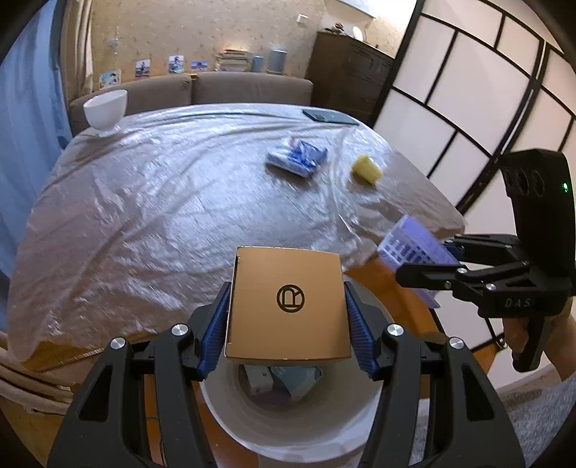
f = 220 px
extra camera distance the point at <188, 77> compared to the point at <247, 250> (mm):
969
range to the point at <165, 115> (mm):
318
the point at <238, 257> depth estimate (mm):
114
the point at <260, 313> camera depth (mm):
98
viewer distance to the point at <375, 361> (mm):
63
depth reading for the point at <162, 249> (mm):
159
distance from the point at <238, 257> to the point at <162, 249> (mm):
87
